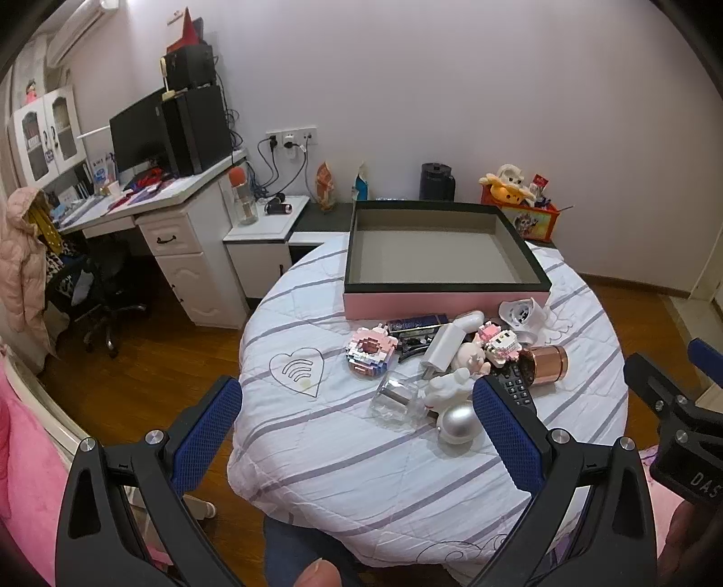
distant one of the white desk at (181, 199), the empty pink box at (445, 305) = white desk
further back: the spot at (363, 532) or the black kettle at (436, 181) = black kettle at (436, 181)
foreground pick, the pink brick donut at (371, 353) vs the round table at (362, 474) = round table
